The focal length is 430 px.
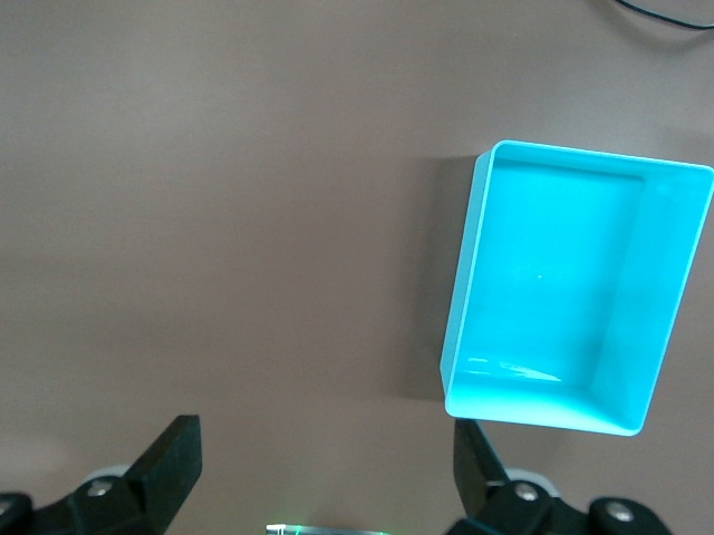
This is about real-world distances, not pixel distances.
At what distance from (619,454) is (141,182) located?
781mm

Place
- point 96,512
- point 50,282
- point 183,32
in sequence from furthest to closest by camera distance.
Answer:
point 50,282, point 183,32, point 96,512

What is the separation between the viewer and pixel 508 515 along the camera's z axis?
9.5 centimetres

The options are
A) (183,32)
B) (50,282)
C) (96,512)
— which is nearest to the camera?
(96,512)

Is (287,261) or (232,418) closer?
(287,261)

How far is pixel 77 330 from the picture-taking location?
603 mm

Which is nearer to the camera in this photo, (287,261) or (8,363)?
(287,261)

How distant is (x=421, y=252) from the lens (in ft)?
1.884

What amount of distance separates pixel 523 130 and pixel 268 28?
0.337m

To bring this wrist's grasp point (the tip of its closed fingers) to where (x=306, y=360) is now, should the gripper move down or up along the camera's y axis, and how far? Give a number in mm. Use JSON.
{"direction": "down", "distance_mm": 69}

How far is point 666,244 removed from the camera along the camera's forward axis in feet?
1.676

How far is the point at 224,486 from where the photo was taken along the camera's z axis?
0.658 metres

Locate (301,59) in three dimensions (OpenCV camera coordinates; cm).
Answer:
(-7.0, -25.5, 52.3)

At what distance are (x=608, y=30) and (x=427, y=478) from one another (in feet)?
2.133

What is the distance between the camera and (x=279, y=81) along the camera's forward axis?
528 millimetres

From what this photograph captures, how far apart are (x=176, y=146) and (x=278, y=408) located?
0.386m

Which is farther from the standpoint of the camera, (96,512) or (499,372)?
(499,372)

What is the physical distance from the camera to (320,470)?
0.650 metres

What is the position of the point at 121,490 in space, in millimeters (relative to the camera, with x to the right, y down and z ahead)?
(-59, 55, 106)

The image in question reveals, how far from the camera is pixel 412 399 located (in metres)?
0.622

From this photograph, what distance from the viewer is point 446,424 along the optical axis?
2.070 ft

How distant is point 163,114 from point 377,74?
0.272 metres

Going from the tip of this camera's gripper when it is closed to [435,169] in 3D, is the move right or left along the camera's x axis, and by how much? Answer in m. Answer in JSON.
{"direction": "right", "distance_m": 0.108}

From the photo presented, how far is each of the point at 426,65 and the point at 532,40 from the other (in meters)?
0.130

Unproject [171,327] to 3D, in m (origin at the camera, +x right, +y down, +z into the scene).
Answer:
(-0.263, 0.081, 0.601)

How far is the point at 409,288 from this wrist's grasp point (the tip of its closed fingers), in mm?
430

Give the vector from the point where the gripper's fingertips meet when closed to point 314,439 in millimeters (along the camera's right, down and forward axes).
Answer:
(-57, 193, 474)
